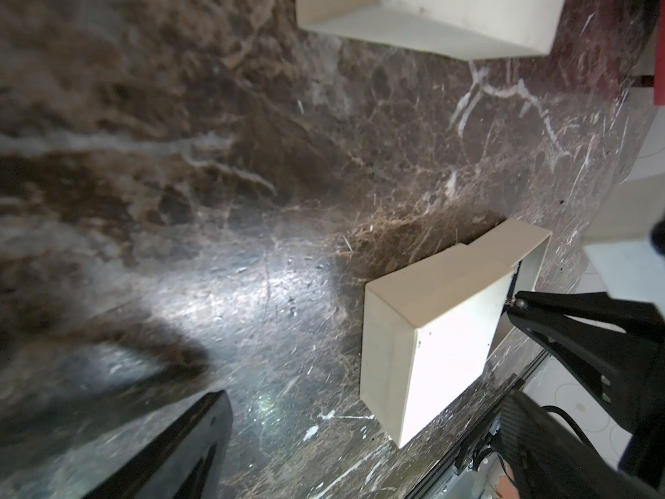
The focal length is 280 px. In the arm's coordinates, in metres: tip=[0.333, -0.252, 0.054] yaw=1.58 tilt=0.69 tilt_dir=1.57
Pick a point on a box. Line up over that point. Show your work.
Box: pixel (468, 30)
Where the gripper would land: (303, 336)
Offset right in the image ≈ 0.037 m
Offset up in the image ≈ 0.103 m
Image right, in the arm's axes = (cos(yaw), sin(yaw)) = (cos(1.58), sin(1.58)) = (-0.009, 1.000)
Image up, in the arm's axes = (-sin(yaw), cos(yaw)) = (-1.000, -0.009)
Move = offset right · image right + offset up · image up = 0.037 · (-0.009, 1.000) + 0.103 · (-1.000, -0.009) = (-0.103, 0.036) m
Goal = tip + move = (0.333, -0.252) + (-0.103, 0.036) = (0.230, -0.216) m
Length of the move = √((-0.103)² + 0.036²) = 0.109 m
Lined up before moving (within 0.02 m)? 0.109 ≥ 0.02, so no
